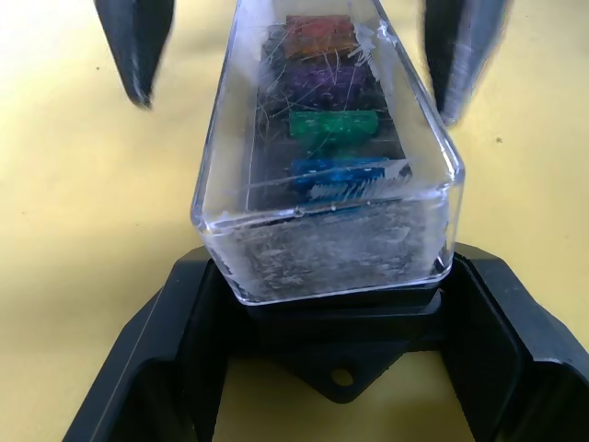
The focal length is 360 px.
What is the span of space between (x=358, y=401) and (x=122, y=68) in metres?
0.093

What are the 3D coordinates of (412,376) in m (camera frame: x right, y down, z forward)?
(0.028, 0.037, 0.085)

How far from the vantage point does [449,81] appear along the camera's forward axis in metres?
0.078

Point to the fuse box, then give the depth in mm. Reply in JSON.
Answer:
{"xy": [335, 354], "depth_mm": 76}

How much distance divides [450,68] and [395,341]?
0.059 m

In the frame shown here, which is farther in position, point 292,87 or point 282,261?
point 292,87

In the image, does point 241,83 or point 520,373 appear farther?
point 241,83

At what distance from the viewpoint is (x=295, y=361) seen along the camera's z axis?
7.7 cm

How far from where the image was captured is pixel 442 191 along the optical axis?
5.6 centimetres

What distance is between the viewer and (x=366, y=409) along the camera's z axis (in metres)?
0.082

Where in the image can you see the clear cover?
(335, 139)

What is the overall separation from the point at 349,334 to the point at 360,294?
0.038 ft

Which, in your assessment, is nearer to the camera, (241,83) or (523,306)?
(523,306)

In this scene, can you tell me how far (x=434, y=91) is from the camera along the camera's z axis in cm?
8.3

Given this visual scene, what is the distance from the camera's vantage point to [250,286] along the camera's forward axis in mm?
64

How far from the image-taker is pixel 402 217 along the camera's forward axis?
2.27 inches

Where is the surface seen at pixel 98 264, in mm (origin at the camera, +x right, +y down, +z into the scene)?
(-57, 13, 104)

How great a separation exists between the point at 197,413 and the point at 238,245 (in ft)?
0.104

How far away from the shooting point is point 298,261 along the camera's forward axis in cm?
6.1
